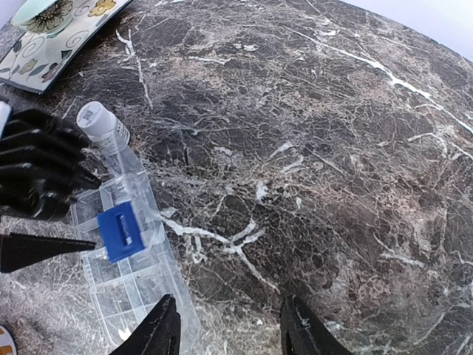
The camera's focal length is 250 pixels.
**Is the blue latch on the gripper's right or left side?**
left

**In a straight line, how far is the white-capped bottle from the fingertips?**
approximately 16.1 cm

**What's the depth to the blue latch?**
approximately 11.1 cm

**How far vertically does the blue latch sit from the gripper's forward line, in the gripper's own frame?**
up by 1.9 cm

